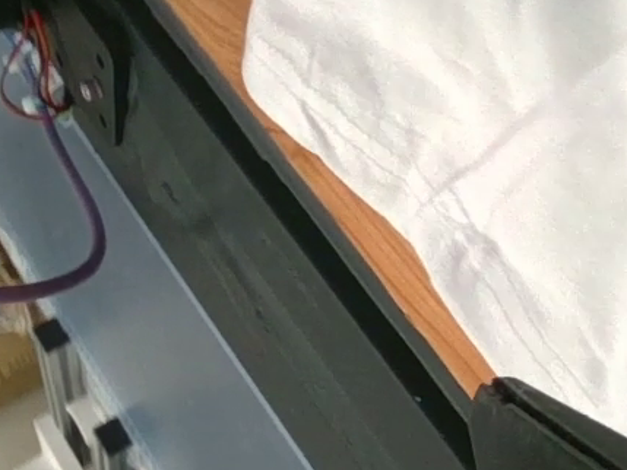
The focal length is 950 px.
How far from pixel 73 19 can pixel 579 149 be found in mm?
251

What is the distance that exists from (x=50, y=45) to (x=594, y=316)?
29.9 cm

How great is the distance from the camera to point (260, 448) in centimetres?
46.0

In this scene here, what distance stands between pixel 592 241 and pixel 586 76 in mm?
37

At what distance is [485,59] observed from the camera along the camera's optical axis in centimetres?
20.2

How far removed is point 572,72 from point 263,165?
0.537 feet

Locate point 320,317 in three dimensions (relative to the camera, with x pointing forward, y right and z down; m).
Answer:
(0.335, 0.001, 0.029)

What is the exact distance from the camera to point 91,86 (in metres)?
0.392

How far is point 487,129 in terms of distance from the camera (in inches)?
8.35

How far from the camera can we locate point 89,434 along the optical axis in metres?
0.845

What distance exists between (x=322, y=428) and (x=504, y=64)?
0.210 metres

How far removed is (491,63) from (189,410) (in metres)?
0.396

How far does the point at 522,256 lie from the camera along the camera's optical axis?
22.0 centimetres

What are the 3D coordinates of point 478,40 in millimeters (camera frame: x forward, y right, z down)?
(201, 33, -40)

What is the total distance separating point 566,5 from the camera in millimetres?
177

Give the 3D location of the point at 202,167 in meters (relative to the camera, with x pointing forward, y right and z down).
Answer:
(0.361, -0.044, -0.026)

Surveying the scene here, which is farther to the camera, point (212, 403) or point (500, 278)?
point (212, 403)

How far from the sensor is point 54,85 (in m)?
0.450

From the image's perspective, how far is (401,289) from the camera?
0.915ft
